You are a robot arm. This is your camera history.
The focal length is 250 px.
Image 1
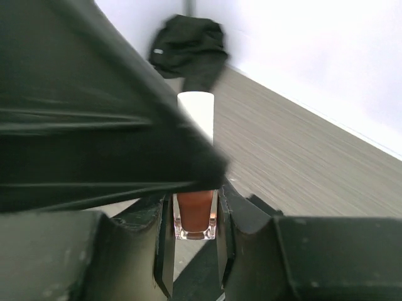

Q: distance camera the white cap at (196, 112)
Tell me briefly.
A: 9.9 cm from the camera.
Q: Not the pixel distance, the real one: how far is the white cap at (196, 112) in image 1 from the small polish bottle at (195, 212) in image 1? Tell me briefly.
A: It's about 4.3 cm.
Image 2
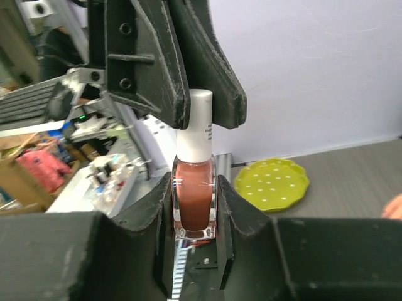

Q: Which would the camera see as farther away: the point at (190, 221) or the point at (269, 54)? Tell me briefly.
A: The more distant is the point at (269, 54).
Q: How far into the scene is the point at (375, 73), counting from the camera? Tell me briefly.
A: Roughly 64.2 cm.
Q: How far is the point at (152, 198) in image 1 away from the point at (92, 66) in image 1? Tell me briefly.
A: Around 5.5 cm, point to point.
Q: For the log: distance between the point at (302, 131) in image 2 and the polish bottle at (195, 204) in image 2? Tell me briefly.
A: About 73.7 cm, straight-line.
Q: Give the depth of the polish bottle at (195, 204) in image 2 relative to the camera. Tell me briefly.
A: Close to 10.6 cm.
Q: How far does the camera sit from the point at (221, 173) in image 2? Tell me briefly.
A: Maybe 78.5 cm.
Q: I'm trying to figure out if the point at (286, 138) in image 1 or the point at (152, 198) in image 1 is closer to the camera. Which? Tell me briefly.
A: The closer one is the point at (152, 198) in image 1.
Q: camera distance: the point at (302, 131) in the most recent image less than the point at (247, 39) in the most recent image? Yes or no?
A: No
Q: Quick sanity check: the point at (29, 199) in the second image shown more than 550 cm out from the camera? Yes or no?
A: No
